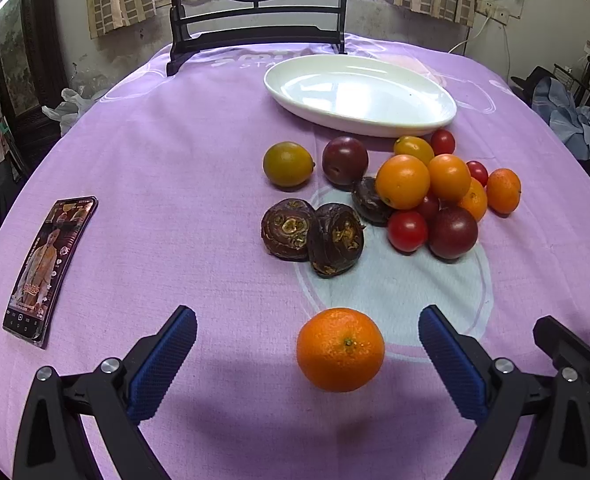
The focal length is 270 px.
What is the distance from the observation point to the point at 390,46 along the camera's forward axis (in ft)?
1.611

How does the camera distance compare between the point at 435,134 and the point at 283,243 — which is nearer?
the point at 283,243

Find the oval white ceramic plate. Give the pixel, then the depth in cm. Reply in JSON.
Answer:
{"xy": [404, 116], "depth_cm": 30.2}

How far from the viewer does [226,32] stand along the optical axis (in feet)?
1.436

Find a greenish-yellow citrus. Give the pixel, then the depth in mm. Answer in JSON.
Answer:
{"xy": [288, 164], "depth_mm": 211}

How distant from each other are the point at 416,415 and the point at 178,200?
0.795 feet

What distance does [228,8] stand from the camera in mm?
800

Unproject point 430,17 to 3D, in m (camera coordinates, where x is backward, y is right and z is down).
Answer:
(-0.757, 0.569, -0.955)

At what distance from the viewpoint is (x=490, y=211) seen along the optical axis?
8.50 inches

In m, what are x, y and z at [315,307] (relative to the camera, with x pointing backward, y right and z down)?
(-0.168, 0.013, 0.043)

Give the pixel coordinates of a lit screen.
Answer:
(48, 269)

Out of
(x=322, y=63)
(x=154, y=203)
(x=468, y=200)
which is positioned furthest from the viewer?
(x=322, y=63)

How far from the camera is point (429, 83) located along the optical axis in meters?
0.330

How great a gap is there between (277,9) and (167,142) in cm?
37.6

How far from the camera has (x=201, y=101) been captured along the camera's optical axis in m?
0.331

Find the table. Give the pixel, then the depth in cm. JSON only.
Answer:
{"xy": [179, 172], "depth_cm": 24.4}

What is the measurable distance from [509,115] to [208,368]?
57.1 centimetres

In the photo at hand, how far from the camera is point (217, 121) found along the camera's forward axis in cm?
29.7

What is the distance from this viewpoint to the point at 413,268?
18.3 cm

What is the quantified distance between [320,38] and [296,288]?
518 millimetres

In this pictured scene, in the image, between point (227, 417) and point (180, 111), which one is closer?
point (227, 417)
